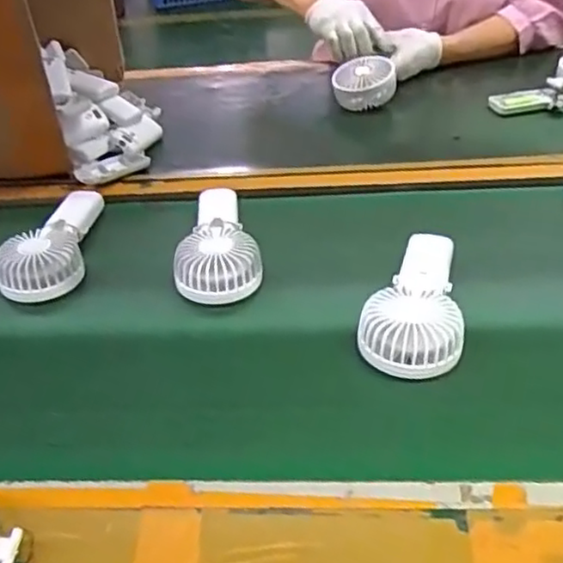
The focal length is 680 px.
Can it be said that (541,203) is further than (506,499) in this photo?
Yes

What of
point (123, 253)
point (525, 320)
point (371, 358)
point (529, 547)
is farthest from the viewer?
point (123, 253)

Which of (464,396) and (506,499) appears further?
(464,396)

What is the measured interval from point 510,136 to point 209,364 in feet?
1.741

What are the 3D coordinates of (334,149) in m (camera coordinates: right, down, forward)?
(0.073, -0.185, 0.954)

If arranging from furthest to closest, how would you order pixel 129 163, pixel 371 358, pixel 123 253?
pixel 129 163
pixel 123 253
pixel 371 358

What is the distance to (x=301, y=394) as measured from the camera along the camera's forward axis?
0.618m

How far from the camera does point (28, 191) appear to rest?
2.733ft

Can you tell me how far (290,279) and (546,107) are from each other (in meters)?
0.478

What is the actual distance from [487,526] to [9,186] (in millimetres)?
678

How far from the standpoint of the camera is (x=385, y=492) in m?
0.496

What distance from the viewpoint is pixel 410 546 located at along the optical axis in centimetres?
46.6

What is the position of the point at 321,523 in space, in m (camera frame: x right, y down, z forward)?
(0.027, 0.169, 0.477)

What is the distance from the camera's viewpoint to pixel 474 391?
2.015ft

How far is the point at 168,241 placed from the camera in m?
0.725

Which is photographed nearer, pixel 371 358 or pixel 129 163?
pixel 371 358

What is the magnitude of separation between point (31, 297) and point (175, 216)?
18.8 cm

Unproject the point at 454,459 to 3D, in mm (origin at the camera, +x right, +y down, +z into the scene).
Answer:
(148, 154, 600)

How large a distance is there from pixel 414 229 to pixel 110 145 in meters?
0.410

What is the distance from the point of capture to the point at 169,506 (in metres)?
0.486

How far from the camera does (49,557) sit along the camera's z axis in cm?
45.8

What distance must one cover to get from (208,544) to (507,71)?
2.862 ft

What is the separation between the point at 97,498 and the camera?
19.36 inches
